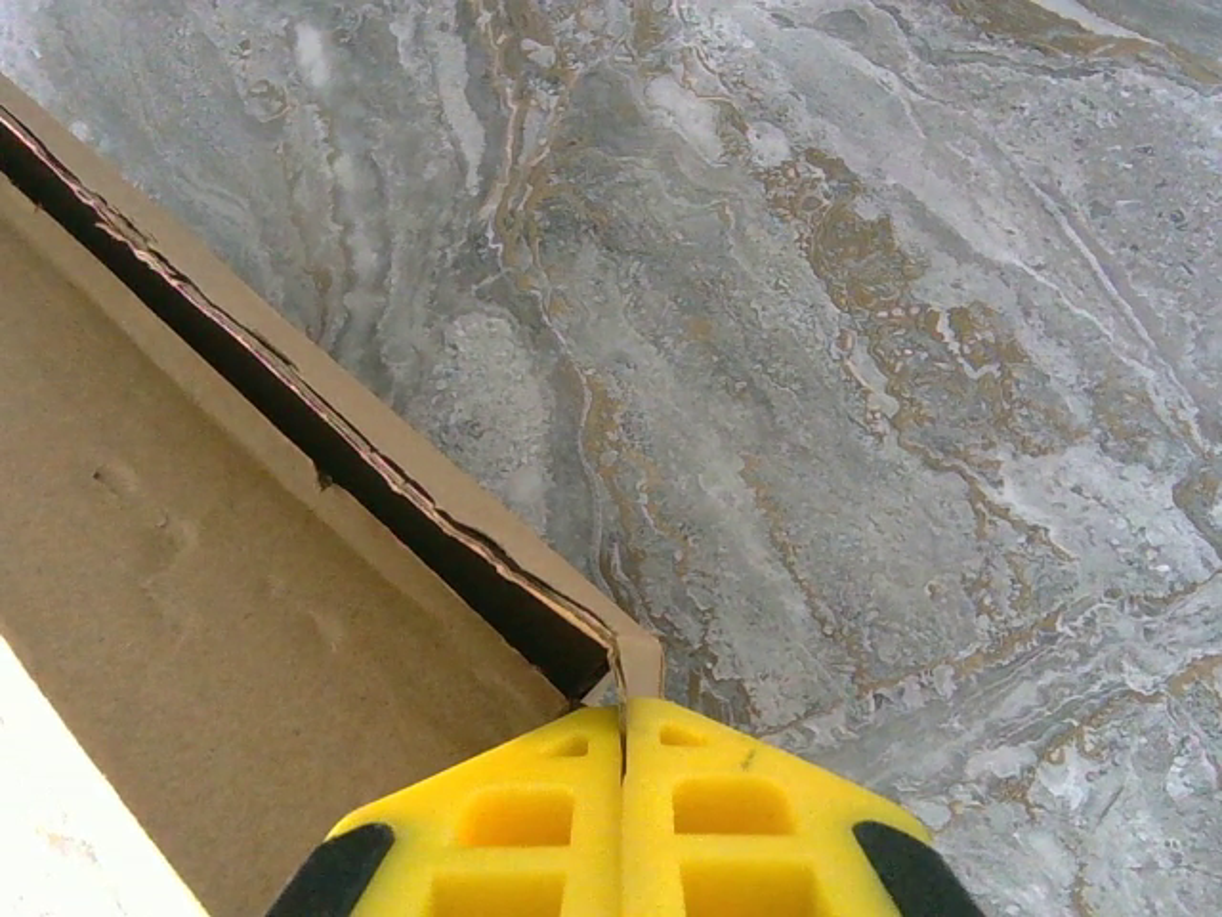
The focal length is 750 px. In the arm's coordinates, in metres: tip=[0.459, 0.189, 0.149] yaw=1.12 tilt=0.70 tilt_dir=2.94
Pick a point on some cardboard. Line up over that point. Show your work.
Cardboard: pixel (277, 616)
Spot straight below the gripper: (713, 681)
Error right in the picture: about -0.060 m
Error up in the picture: about 0.016 m
Picture right, in the arm's axes = (cos(yaw), sin(yaw)) = (cos(1.12), sin(1.12)) = (0.436, 0.900)
Picture up, in the arm's axes = (-sin(yaw), cos(yaw)) = (-0.900, 0.436)
Move = error right * picture right + error up * picture up = -0.060 * (0.436, 0.900) + 0.016 * (-0.900, 0.436) = (-0.041, -0.047) m
Goal = tip + move = (0.459, 0.189) + (-0.041, -0.047) = (0.418, 0.142) m
Length of the move = sqrt((-0.041)^2 + (-0.047)^2) = 0.062 m
Lined up before moving (within 0.02 m)? 0.062 >= 0.02, so no
